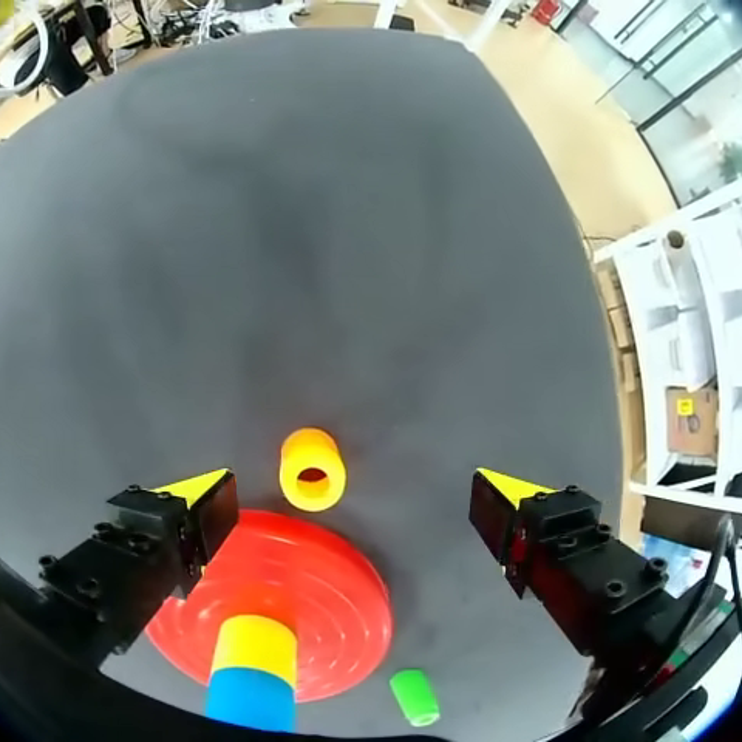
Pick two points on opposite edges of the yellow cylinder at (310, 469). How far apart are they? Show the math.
Physical span ~ 2.7 cm
Opposite edges: (280, 469), (345, 469)
Span in the image = 345 - 280 = 65 px
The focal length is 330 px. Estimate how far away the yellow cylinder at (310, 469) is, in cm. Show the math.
Depth = focal length * physical span / span in the image = 330 * 2.7 / 65 = 13.7 cm
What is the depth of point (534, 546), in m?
0.063
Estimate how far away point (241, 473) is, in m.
0.171
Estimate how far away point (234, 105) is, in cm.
18.4
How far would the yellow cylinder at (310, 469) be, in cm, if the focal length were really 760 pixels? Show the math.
Depth = focal length * physical span / span in the image = 760 * 2.7 / 65 = 31.6 cm
